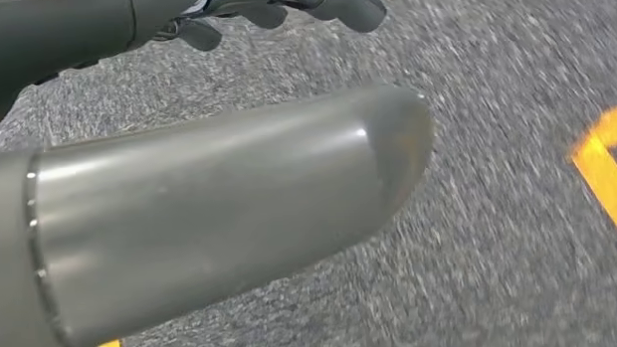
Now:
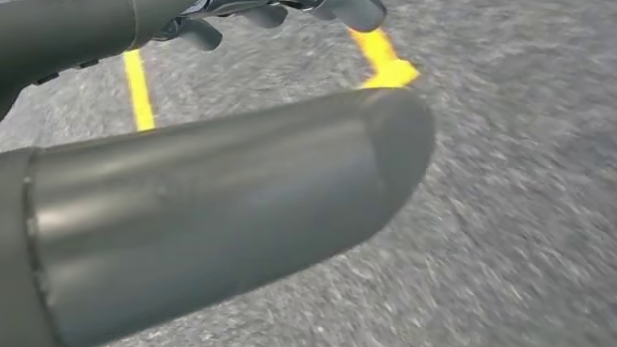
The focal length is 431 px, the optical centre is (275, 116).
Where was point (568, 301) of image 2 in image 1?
[407, 266]
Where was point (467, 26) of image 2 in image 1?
[358, 39]
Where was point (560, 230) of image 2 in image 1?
[408, 213]
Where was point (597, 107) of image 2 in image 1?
[444, 120]
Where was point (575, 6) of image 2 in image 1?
[439, 36]
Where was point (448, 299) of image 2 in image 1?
[323, 265]
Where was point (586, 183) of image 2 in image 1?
[430, 178]
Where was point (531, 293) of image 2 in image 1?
[383, 260]
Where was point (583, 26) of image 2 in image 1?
[443, 53]
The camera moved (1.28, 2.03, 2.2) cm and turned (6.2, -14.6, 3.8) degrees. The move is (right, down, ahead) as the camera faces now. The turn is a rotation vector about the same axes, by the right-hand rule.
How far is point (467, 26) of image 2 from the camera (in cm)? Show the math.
In image 1: (358, 39)
Lens distortion: small
Corrected for the turn = (358, 39) rotated by (-6.2, 14.6, -3.8) degrees = (474, 73)
Shift in y = 73 - 26 = 47 px
Pixels from centre = 73 - 116 = -43 px
Depth = (focal length * move down - pixels from centre * move ahead) / shift = (431 * 2.03 - (-43) * 2.2) / 47 = (874.93 - (-94.6)) / 47 = 969.53 / 47 = 20.6 cm
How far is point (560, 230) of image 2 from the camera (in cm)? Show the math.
In image 1: (408, 213)
Lens distortion: small
Corrected for the turn = (408, 213) rotated by (-6.2, 14.6, -3.8) degrees = (558, 265)
Shift in y = 265 - 230 = 35 px
Pixels from centre = 265 - 116 = 149 px
Depth = (focal length * move down - pixels from centre * move ahead) / shift = (431 * 2.03 - 149 * 2.2) / 35 = (874.93 - 327.8) / 35 = 547.13 / 35 = 15.6 cm
